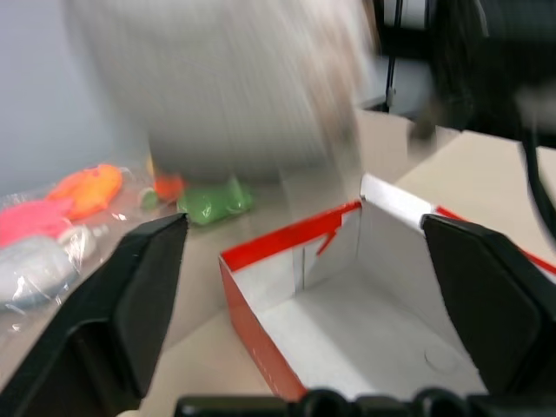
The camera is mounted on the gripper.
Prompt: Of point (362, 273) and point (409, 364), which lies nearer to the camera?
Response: point (409, 364)

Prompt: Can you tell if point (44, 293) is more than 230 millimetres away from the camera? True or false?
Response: true

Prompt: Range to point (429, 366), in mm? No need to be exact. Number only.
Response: 258

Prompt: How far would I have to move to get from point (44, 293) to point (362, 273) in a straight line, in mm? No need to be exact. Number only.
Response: 312

